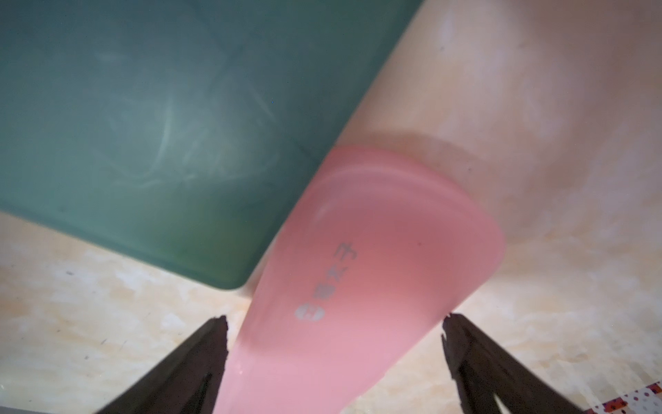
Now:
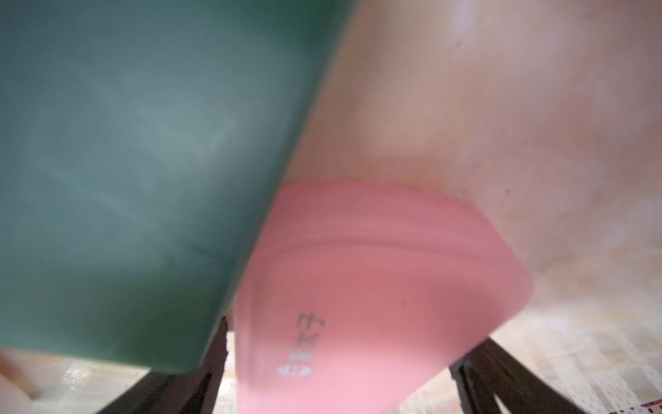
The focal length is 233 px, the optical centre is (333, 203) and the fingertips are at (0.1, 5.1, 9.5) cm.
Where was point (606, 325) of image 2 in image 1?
[542, 313]
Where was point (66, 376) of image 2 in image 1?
[23, 339]
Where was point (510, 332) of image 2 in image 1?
[471, 313]
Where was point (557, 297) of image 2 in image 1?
[506, 279]
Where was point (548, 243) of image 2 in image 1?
[499, 222]
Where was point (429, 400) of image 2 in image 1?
[393, 398]
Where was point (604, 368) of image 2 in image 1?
[544, 364]
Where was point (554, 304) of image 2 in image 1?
[504, 287]
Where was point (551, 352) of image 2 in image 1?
[504, 340]
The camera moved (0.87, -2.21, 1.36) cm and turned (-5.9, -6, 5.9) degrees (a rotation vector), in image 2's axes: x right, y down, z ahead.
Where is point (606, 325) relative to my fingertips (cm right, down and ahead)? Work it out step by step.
Same point in image 1: (542, 313)
Lens distortion: small
Without the rotation = (542, 313) rotated by (5.9, 6, -5.9) degrees = (591, 271)
Parallax in y = 271 − 325 = -54 px
Pixels from centre = 271 − 203 = 68 px
Depth = (focal length × move down − pixels from centre × move ahead) / parallax = (233 × (-2.21) − 68 × 1.36) / (-54) = (-514.93 − 92.48) / (-54) = -607.41 / (-54) = 11.2 cm
Right of the camera ≈ 13.2 cm
Down from the camera ≈ 5.6 cm
From the fingertips = (right, down, depth) − fingertips = (13.2, 5.6, 11.2) − (0.1, 5.1, 9.5) = (13.1, 0.5, 1.7) cm
Between the fingers? no
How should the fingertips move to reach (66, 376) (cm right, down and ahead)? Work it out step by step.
Same point in image 1: (23, 339)
Lens distortion: small
Without the rotation = (23, 339) rotated by (5.9, 6, -5.9) degrees = (107, 320)
Parallax in y = 320 − 376 = -56 px
Pixels from centre = 320 − 203 = 117 px
Depth = (focal length × move down − pixels from centre × move ahead) / parallax = (233 × (-2.21) − 117 × 1.36) / (-56) = (-514.93 − 159.12) / (-56) = -674.05 / (-56) = 12.0 cm
Right of the camera ≈ -13.8 cm
Down from the camera ≈ 8.3 cm
From the fingertips = (right, down, depth) − fingertips = (-13.8, 8.3, 12.0) − (0.1, 5.1, 9.5) = (-13.9, 3.2, 2.5) cm
Between the fingers? no
